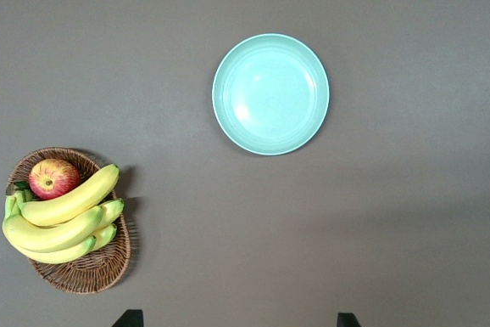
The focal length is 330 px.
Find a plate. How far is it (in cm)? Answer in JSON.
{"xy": [270, 94], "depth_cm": 57.4}
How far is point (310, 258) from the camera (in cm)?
63.4
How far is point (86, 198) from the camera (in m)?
0.538
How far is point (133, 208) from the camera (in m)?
0.623
